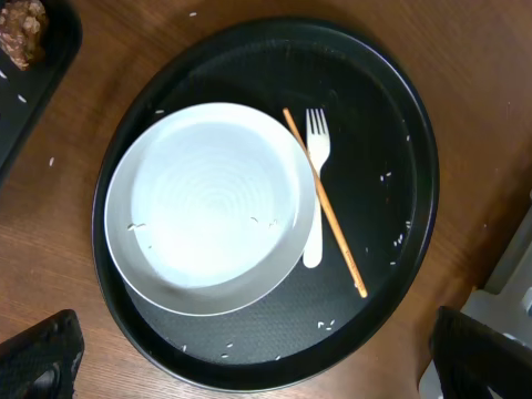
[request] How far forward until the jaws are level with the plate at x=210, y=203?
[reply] 217 mm.
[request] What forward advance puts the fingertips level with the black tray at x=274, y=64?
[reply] 267 mm.
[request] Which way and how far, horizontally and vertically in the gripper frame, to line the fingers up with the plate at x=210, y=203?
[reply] 45 mm left and 72 mm down.
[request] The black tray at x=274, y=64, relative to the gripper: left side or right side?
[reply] Right.
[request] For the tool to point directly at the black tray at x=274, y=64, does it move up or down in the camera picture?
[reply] Up.
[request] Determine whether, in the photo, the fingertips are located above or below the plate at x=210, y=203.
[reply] Below.
